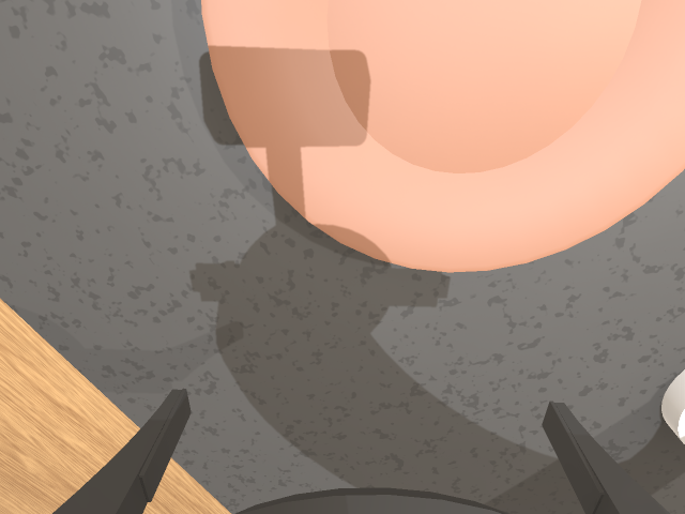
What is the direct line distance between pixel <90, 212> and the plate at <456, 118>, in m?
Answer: 0.202 m
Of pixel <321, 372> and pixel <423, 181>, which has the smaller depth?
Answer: pixel <423, 181>
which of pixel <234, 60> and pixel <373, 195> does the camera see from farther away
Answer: pixel <373, 195>
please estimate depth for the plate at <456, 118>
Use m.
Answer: 0.200 m
